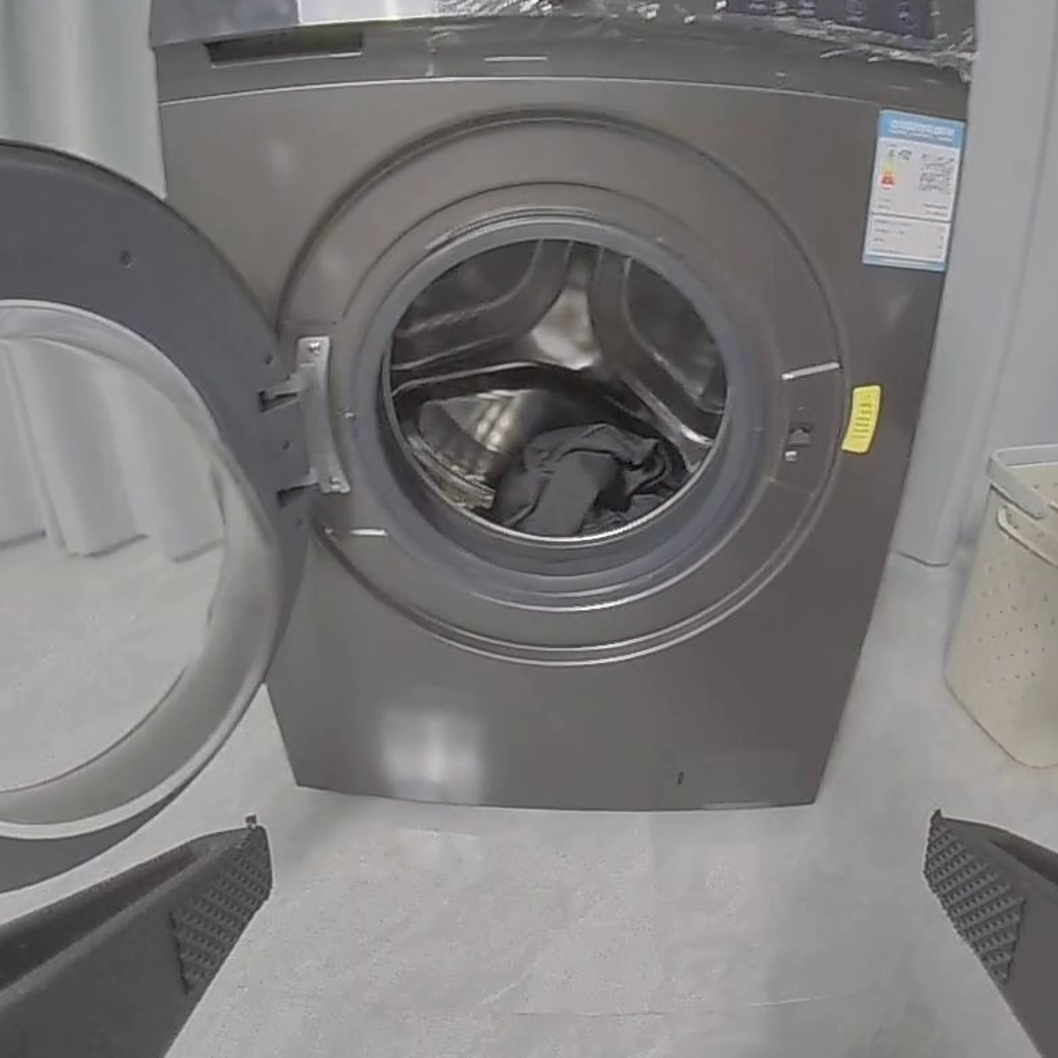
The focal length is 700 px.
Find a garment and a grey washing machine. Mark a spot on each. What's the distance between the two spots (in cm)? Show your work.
Garment: at (579, 479), depth ≈ 72.4 cm
Grey washing machine: at (579, 198), depth ≈ 47.0 cm
Offset in the image plane ≈ 19.6 cm
Depth offset = 72.4 - 47.0 = 25.4 cm
Total distance = √(offset in the image plane² + depth offset²) = √(19.6² + 25.4²) = 32.1 cm
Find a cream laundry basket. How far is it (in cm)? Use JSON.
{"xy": [1049, 587], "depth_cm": 71.1}
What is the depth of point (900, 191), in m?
0.45
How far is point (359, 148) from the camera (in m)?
0.44
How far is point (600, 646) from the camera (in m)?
0.63
